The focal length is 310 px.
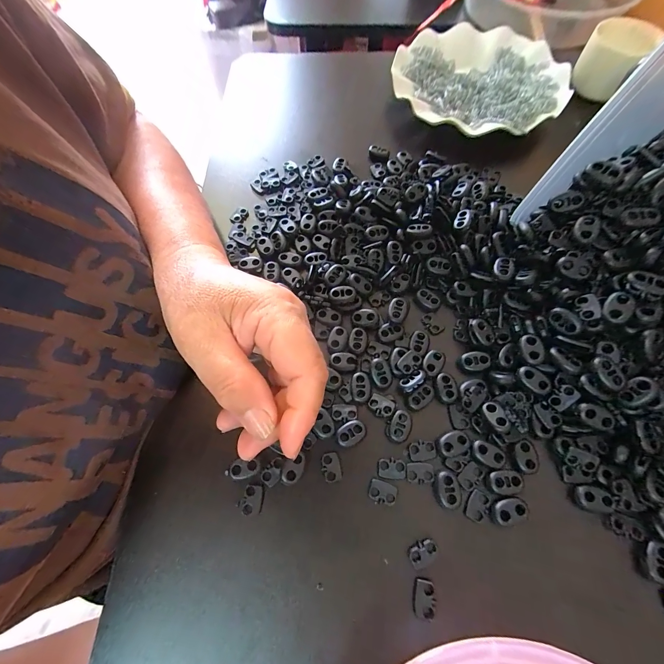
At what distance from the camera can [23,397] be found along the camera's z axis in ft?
0.51

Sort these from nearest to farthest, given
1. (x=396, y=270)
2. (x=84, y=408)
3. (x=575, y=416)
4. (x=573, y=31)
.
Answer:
1. (x=84, y=408)
2. (x=575, y=416)
3. (x=396, y=270)
4. (x=573, y=31)

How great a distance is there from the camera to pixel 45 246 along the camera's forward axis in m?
0.15

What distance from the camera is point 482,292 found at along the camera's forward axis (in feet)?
0.76

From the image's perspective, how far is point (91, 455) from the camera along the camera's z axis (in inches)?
6.49

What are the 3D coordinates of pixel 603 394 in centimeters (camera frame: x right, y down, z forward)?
(16.8, 3.8, 19.0)

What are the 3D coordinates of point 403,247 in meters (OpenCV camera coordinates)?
(0.059, -0.070, 0.254)

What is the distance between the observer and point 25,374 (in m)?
0.16

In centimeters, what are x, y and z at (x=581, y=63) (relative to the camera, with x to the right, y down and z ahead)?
(27.5, -29.6, 33.8)

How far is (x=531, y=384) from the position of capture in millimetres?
202

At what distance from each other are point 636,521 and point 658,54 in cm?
25.3

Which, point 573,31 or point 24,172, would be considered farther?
point 573,31

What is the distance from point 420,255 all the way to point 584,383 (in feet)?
0.46

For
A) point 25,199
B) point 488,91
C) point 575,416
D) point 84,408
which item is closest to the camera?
point 25,199

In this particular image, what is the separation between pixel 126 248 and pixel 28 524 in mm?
146

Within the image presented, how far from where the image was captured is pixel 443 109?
0.32 meters

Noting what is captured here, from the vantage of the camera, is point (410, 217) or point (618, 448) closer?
point (618, 448)

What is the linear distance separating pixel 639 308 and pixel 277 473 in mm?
246

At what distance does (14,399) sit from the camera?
0.497 ft

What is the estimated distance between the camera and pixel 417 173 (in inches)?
11.27

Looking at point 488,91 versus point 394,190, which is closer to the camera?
point 394,190

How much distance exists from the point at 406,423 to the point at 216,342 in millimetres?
133
